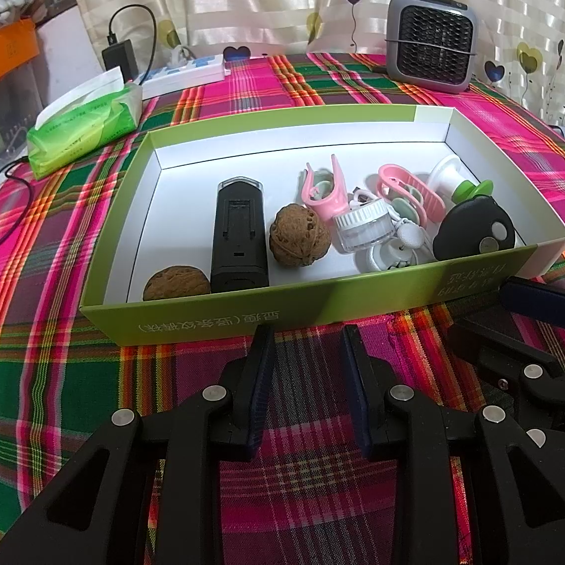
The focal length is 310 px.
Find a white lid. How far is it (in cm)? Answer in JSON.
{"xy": [374, 209], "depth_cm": 13.8}
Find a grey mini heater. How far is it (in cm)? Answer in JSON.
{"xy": [431, 32], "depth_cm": 27.6}
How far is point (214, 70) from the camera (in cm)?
34.4
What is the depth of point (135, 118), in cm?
25.0
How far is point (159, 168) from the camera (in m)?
0.206
